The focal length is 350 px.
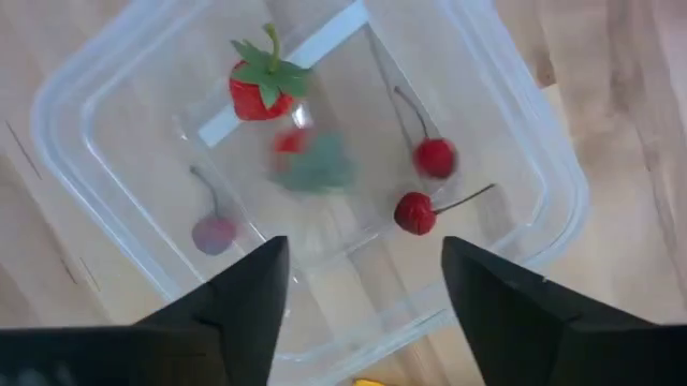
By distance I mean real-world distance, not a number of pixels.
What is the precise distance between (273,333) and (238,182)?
133 millimetres

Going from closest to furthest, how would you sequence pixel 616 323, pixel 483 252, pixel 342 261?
pixel 616 323
pixel 483 252
pixel 342 261

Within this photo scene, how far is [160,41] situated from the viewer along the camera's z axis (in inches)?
7.43

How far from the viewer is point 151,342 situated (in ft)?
0.126

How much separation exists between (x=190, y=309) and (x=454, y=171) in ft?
0.525

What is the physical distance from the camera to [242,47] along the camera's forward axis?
0.162 meters

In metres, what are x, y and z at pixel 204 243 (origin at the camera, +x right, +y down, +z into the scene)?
(-0.079, 0.030, 0.201)

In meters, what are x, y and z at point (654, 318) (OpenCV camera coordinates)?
(0.202, 0.082, 0.224)

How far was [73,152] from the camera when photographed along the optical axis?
0.204 meters

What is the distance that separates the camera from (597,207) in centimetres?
20.7

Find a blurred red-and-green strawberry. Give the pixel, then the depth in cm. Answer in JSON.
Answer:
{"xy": [306, 161], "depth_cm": 20.1}

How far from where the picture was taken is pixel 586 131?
19.6cm

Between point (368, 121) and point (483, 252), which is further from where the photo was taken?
point (368, 121)

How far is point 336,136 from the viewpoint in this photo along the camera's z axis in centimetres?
19.8

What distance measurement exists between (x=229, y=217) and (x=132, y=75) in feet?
0.313

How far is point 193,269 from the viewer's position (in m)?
0.220

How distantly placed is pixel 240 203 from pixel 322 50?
98 mm

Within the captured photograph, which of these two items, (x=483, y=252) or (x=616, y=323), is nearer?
(x=616, y=323)
